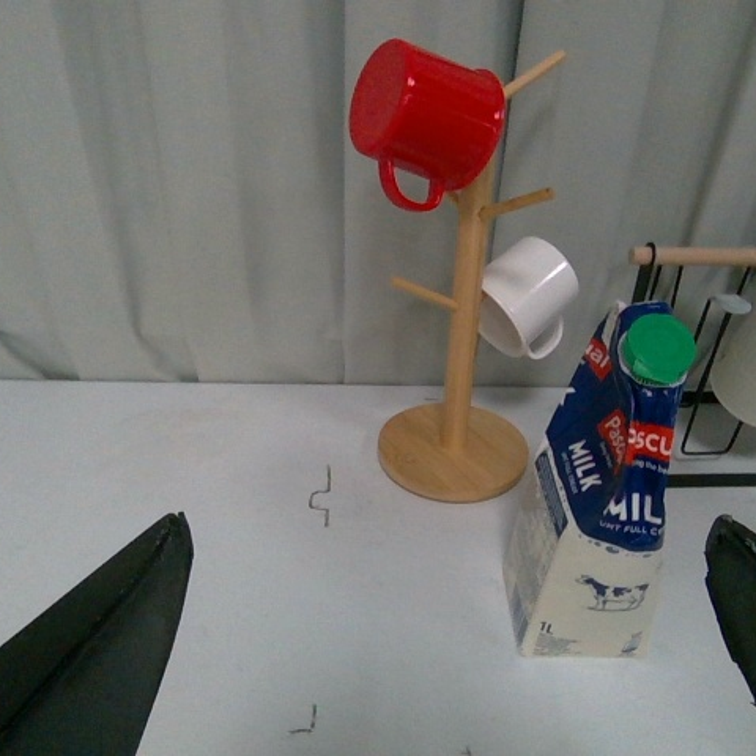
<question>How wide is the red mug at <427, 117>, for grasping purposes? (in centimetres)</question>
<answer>Approx. 9.1 centimetres.</answer>
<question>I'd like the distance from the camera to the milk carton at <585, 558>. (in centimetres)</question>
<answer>Approx. 31.0 centimetres.</answer>
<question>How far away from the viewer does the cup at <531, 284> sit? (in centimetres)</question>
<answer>Approx. 45.7 centimetres.</answer>
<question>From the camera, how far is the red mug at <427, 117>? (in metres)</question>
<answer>Approx. 0.343 metres.</answer>
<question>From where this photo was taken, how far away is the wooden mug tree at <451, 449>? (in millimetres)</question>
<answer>Approx. 517 millimetres.</answer>
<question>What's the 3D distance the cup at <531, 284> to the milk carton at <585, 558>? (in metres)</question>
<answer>Approx. 0.217 metres.</answer>
